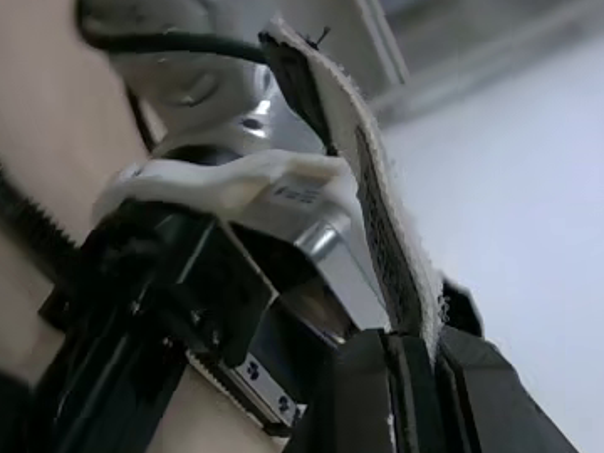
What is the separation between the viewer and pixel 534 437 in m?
0.064

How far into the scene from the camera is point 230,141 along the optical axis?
211 millimetres

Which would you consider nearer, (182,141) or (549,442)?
(549,442)

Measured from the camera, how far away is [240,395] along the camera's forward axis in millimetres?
206

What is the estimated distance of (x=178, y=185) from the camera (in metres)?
0.175

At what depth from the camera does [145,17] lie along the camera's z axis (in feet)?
0.706

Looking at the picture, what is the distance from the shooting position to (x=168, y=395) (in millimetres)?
186

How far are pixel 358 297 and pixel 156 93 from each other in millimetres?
116

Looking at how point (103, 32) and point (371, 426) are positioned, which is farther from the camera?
point (103, 32)

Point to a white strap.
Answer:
[376,210]

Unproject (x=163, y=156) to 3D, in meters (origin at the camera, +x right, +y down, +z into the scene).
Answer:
(-0.044, -0.021, 0.214)

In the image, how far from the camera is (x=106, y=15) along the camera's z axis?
0.220 metres

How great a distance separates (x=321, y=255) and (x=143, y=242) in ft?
0.188

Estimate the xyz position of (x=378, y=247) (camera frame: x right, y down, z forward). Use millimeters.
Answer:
(11, 3, 96)

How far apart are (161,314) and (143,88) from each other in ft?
0.300

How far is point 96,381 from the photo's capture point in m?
0.164

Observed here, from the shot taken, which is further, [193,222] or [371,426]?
[193,222]
